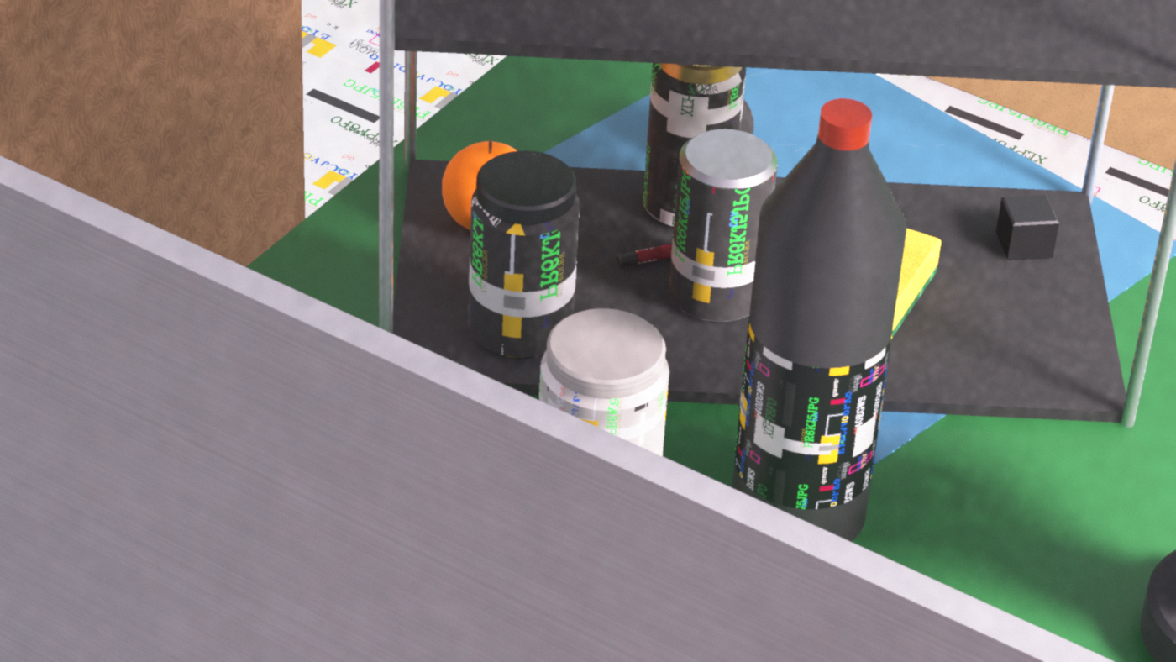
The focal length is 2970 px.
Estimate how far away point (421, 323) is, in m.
2.029
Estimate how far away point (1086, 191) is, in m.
2.178
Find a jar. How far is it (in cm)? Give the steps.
Position in the image: (522, 252)
Edge pixels: (518, 358), (528, 151)
Span in pixels = √((528 − 518)² + (358 − 151)²) = 207 px
True span ≈ 14.1 cm
Depth = focal length × true span ÷ span in pixels = 2970 × 14.1 ÷ 207 = 202.3 cm
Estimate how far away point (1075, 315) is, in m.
2.069
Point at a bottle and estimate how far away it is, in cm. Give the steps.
Position in the image: (821, 329)
Edge pixels: (750, 306), (892, 326)
Span in pixels = √((892 − 750)² + (326 − 306)²) = 143 px
True span ≈ 8.6 cm
Depth = focal length × true span ÷ span in pixels = 2970 × 8.6 ÷ 143 = 178.6 cm
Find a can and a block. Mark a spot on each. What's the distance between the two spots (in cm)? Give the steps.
Can: at (718, 223), depth ≈ 198.6 cm
Block: at (1027, 227), depth ≈ 209.6 cm
Gap in the image plane ≈ 22.3 cm
Depth gap = 209.6 − 198.6 = 11.0 cm
Distance = √(gap in the image plane² + depth gap²) = √(22.3² + 11.0²) = 24.9 cm
